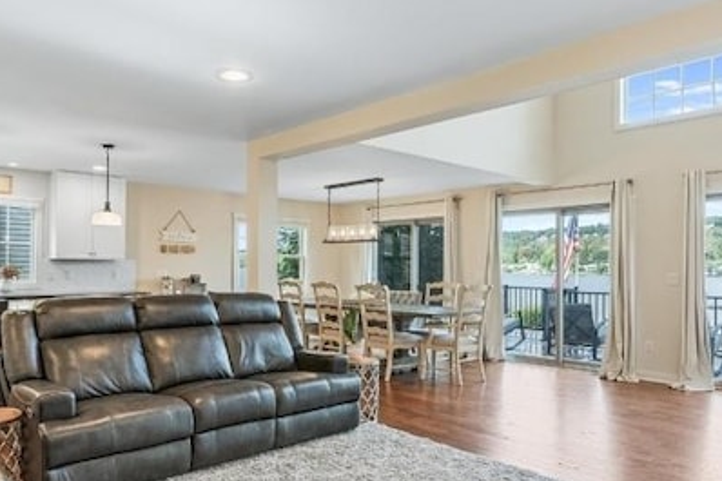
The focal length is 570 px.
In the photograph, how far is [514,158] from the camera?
6.81 meters

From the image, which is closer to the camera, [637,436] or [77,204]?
[637,436]

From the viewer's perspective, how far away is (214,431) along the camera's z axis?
327 centimetres

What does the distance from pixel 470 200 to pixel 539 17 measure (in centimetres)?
544

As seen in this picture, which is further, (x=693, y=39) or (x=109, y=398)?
(x=109, y=398)

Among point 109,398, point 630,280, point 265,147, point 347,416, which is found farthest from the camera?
point 630,280

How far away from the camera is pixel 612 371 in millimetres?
6492

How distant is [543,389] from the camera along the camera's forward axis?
5786 mm

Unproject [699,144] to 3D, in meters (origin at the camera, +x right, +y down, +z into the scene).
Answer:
(3.52, -1.00, 6.23)

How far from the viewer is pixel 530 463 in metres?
3.55

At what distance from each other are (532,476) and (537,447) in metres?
0.66

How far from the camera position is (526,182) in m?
7.15

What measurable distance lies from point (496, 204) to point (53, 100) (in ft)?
18.2

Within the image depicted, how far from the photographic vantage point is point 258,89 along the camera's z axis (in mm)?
3769

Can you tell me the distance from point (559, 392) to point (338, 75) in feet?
12.7

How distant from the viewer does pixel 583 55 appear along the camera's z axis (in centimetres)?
309

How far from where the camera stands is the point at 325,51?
3163 millimetres

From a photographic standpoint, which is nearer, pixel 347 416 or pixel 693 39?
pixel 693 39

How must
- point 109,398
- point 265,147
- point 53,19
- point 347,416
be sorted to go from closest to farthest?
point 53,19, point 109,398, point 347,416, point 265,147

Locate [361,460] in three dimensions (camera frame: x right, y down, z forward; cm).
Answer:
(0, 136, 346)

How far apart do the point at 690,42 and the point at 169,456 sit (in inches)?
131

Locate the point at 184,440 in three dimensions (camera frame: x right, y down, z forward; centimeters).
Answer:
(-101, 114, 313)

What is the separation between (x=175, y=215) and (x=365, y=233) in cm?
286
